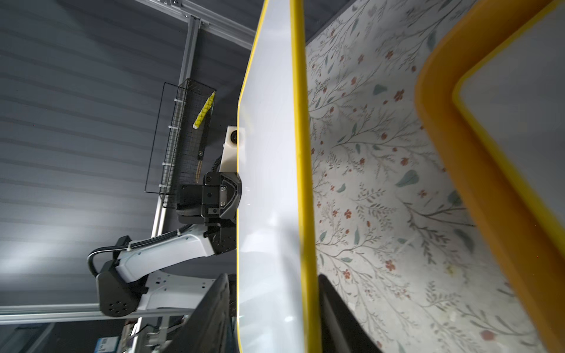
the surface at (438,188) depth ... 24 cm
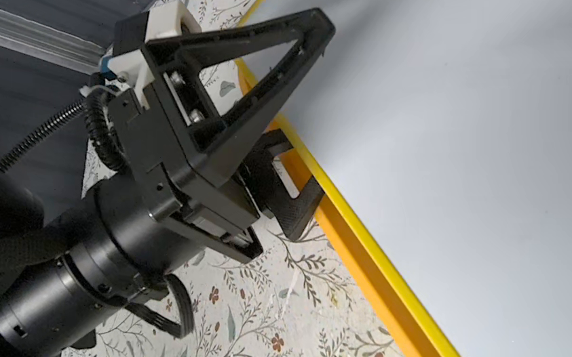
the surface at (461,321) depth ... 18 cm
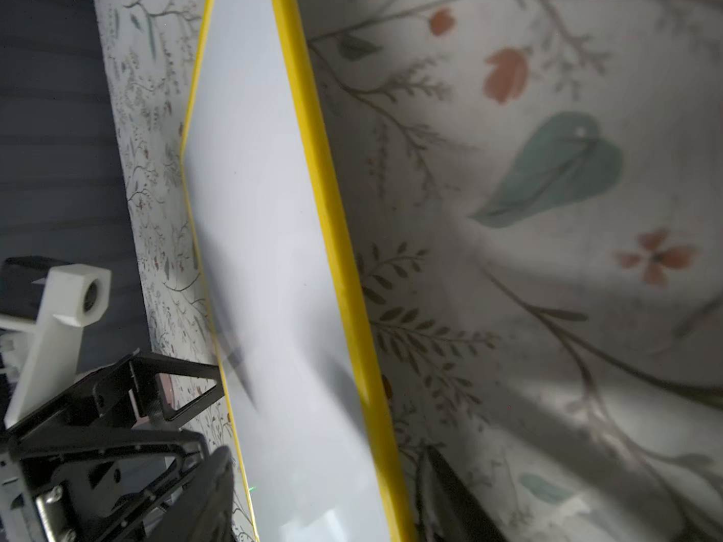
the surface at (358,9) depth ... 11 cm
